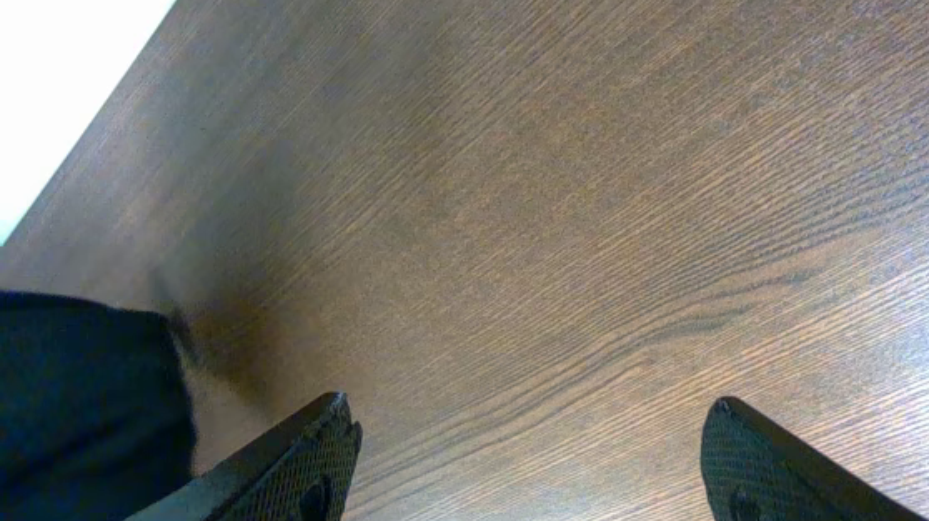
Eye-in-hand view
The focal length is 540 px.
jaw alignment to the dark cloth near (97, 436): left: 28.0 centimeters and down: 19.7 centimeters
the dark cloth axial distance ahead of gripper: 18.4 centimeters
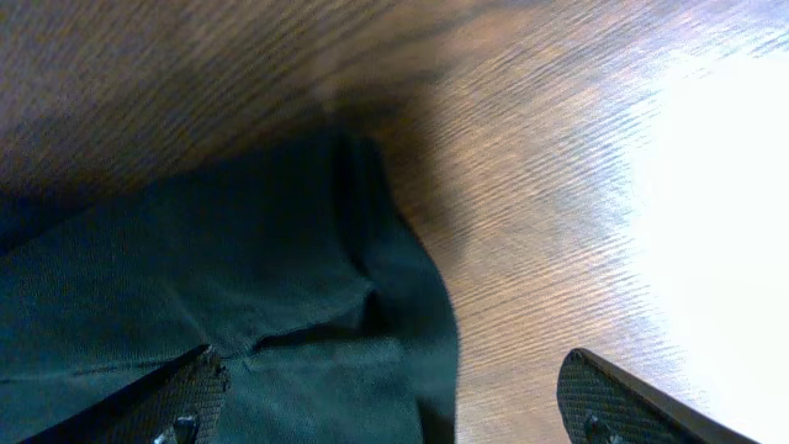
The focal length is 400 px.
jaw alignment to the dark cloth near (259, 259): left: 4.6 centimeters and up: 0.0 centimeters
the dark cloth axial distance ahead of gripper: 5.0 centimeters
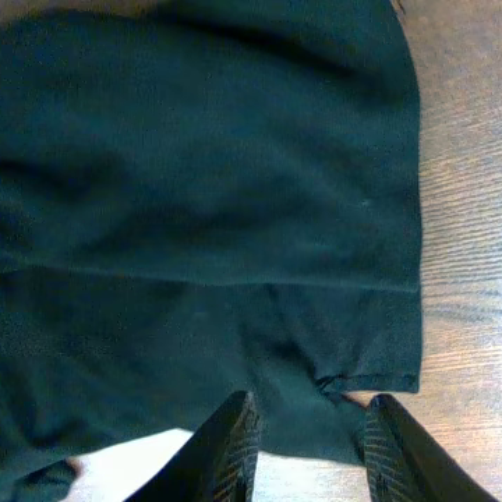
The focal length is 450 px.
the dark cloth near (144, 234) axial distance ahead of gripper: 14.6 centimeters
